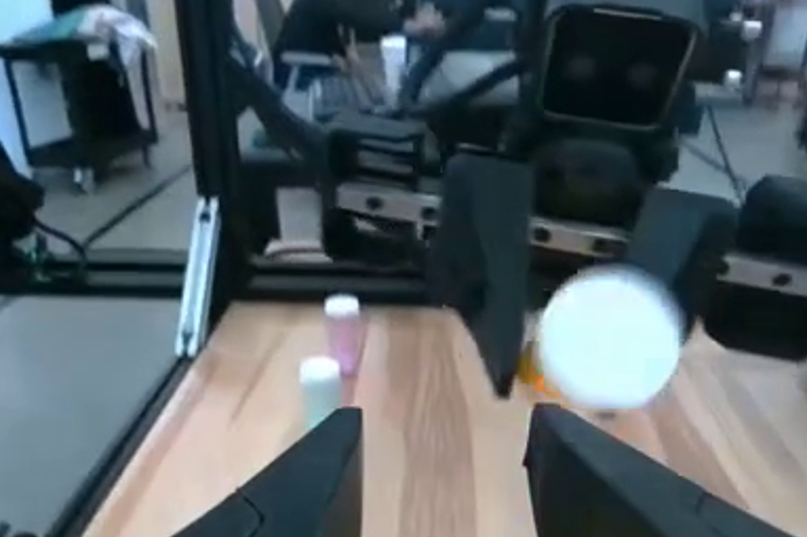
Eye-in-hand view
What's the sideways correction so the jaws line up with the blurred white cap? Something like 3.2cm right.
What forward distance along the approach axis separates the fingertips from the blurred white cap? 2.4cm more.
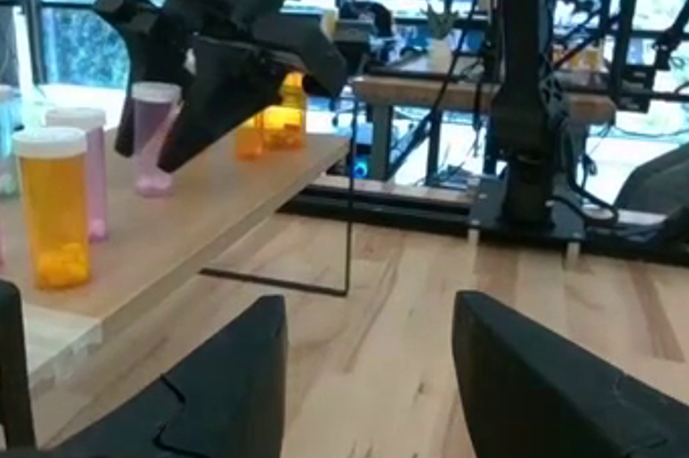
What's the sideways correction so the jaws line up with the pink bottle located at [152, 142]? Something like 10.0cm left.
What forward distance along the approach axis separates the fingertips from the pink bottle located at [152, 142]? 27.0cm more.
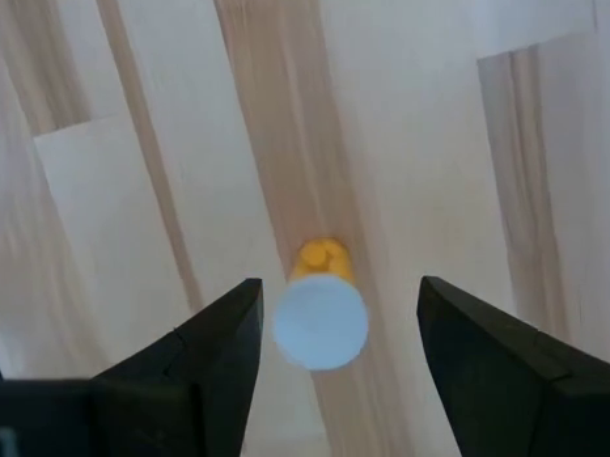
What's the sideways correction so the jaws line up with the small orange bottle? Something like 0.6cm left.
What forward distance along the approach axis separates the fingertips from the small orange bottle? 0.5cm more.
